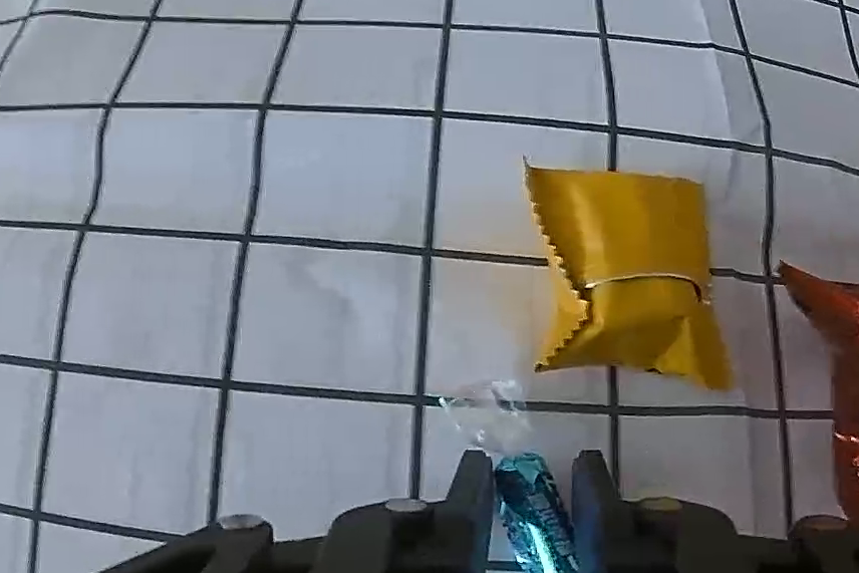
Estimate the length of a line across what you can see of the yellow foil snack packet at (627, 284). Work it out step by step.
Physical size ≈ 4.8 cm
Opposite edges: (621, 172), (633, 369)
Size in the image = √((633 - 621)² + (369 - 172)²) = 197 px
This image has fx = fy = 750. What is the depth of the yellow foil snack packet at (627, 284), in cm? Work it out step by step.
Depth = focal length × physical size / size in the image = 750 × 4.8 / 197 = 18.3 cm
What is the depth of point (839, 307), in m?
0.17
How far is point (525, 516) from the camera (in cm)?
14.6
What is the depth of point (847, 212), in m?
0.21
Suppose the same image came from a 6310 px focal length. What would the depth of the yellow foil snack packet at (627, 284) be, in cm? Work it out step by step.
Depth = focal length × physical size / size in the image = 6310 × 4.8 / 197 = 153.7 cm
